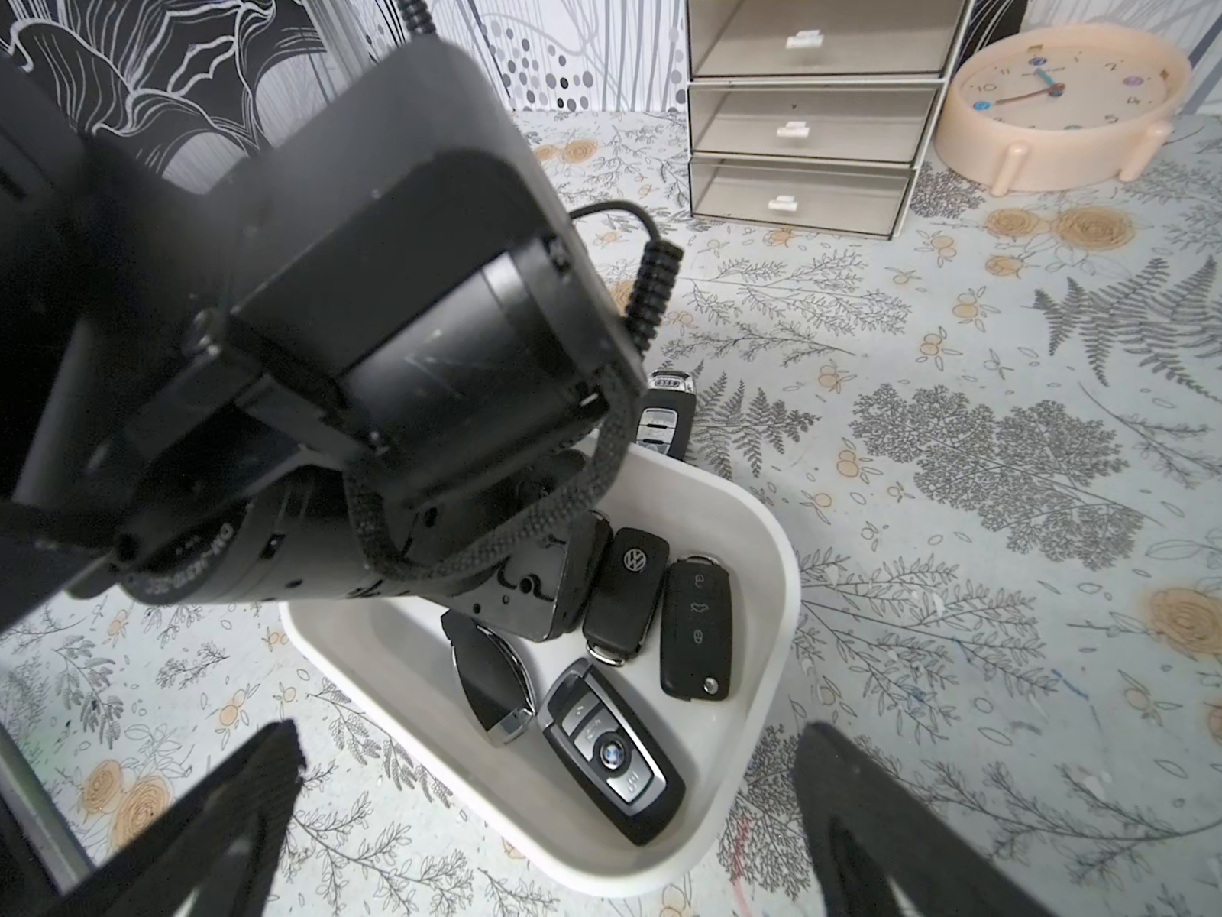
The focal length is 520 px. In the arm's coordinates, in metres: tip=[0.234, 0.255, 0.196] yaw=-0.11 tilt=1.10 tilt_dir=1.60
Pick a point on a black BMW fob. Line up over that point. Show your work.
Black BMW fob: at (612, 762)
Where the gripper would land: (648, 808)
Error right in the picture ≈ -0.014 m
Error up in the picture ≈ 0.017 m
Picture right, in the arm's axes = (cos(yaw), sin(yaw)) = (cos(-0.11), sin(-0.11)) = (0.994, -0.110)
Picture up, in the arm's axes = (-sin(yaw), cos(yaw)) = (0.110, 0.994)
Move = error right × picture right + error up × picture up = -0.014 × (0.994, -0.110) + 0.017 × (0.110, 0.994) = (-0.012, 0.018) m
Goal = tip + move = (0.234, 0.255) + (-0.012, 0.018) = (0.222, 0.273) m
Distance to move = √((-0.012)² + 0.018²) = 0.022 m
Lined up to begin with (within 0.02 m)? 0.022 ≥ 0.02, so no
